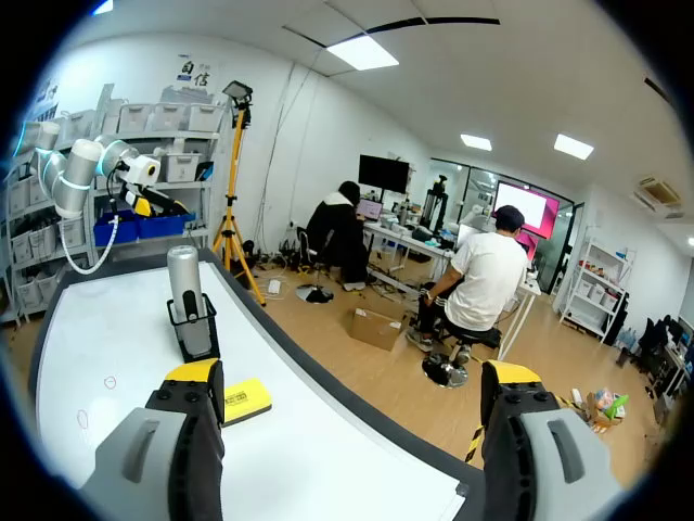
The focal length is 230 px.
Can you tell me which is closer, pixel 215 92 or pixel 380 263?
pixel 215 92

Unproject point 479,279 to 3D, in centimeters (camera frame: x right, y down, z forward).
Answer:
(71.2, 7.8, 114.0)

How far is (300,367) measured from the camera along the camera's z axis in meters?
0.368

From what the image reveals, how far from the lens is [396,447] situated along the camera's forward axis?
0.244 meters

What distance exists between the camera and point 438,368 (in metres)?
1.428

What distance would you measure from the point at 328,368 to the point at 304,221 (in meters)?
2.284

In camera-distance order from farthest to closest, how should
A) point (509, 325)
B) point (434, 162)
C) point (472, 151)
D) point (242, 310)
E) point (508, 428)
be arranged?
point (434, 162) > point (472, 151) > point (509, 325) > point (242, 310) > point (508, 428)

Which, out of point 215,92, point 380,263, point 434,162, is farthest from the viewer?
point 434,162

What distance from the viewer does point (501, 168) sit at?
424.5 cm

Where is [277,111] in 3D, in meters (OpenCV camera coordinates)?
(-0.913, -1.862, 2.197)

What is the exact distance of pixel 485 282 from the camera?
44.24 inches

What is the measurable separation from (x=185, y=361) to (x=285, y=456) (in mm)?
229

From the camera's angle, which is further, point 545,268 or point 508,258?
point 545,268

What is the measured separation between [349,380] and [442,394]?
62.7 cm

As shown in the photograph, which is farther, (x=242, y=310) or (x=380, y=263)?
(x=380, y=263)

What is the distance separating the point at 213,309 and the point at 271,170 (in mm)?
2625

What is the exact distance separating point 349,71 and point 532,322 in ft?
14.184

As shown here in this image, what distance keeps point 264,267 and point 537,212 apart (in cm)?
284.9

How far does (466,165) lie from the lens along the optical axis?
15.317 feet

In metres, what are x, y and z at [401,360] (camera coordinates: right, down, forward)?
(0.357, 0.692, 1.535)

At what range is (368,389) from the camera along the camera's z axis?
4.073 feet

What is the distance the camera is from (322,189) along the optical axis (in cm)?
320.8

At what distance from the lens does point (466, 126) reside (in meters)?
3.131
